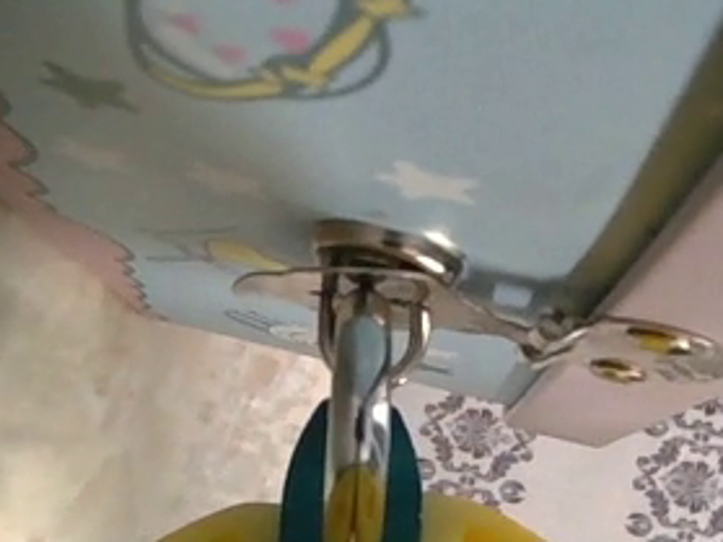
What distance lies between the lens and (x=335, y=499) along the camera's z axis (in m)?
0.08

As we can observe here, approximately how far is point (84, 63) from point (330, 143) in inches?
0.67

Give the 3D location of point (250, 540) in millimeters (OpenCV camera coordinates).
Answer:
(-9, 22, 85)

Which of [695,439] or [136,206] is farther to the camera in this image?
[695,439]

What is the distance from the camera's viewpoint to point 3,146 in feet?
0.28

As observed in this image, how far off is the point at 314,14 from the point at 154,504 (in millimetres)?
160

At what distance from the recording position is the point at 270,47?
0.06 metres

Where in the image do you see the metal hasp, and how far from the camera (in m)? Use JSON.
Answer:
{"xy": [415, 258], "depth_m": 0.087}

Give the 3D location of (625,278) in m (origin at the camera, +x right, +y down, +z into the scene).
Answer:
(0.021, 0.001, 0.084)

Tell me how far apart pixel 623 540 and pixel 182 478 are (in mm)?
472

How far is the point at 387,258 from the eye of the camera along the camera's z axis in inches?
3.47

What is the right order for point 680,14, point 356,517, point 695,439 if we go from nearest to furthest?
point 680,14
point 356,517
point 695,439

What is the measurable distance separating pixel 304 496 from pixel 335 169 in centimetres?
2.9

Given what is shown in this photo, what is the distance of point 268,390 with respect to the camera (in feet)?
0.94

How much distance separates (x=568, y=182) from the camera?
66 mm

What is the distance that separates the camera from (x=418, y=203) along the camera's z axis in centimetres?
7.6

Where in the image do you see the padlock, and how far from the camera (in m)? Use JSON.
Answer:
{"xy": [356, 452], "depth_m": 0.082}

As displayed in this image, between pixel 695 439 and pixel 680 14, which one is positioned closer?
pixel 680 14

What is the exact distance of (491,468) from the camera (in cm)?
64.1
